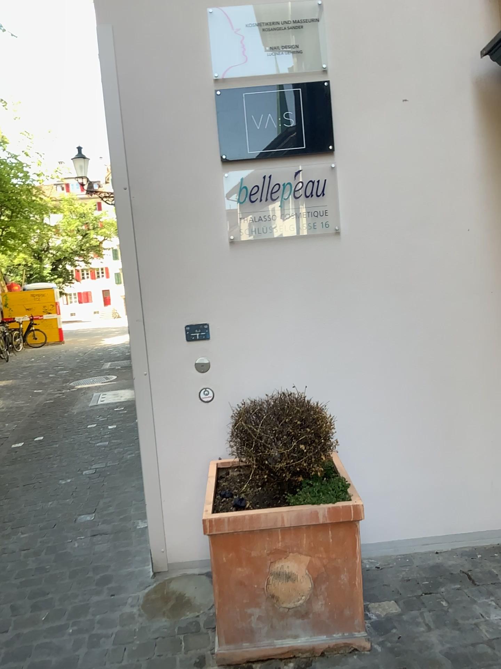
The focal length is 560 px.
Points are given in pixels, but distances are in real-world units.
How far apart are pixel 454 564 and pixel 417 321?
1086mm

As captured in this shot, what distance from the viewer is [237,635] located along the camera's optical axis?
198 centimetres

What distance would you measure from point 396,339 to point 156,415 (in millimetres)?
1151

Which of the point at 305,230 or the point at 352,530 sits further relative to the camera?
the point at 305,230

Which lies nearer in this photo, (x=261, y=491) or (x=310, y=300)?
(x=261, y=491)

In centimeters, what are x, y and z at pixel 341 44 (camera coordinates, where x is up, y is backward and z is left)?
(127, -245, -40)

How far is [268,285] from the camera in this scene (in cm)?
252

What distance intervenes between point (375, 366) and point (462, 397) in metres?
0.43

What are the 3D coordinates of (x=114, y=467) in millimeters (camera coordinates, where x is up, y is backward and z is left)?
(-1012, -4176, 1024)

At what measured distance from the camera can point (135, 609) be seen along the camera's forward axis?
2.35 metres

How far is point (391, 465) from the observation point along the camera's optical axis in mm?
2598

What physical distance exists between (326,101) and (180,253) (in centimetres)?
93

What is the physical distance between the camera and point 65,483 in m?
3.93

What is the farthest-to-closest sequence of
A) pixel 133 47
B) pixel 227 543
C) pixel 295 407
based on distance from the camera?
1. pixel 133 47
2. pixel 295 407
3. pixel 227 543

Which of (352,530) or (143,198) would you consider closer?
(352,530)

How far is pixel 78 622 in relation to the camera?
231 centimetres

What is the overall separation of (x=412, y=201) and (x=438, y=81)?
0.53 m

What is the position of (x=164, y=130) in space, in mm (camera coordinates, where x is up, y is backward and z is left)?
(893, -2469, 386)

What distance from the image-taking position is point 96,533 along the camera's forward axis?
3098mm

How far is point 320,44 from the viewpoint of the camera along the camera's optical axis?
96.3 inches

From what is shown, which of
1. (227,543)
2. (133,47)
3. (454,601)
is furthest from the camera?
(133,47)

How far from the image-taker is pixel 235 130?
8.06ft

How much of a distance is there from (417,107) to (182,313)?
1.39 m
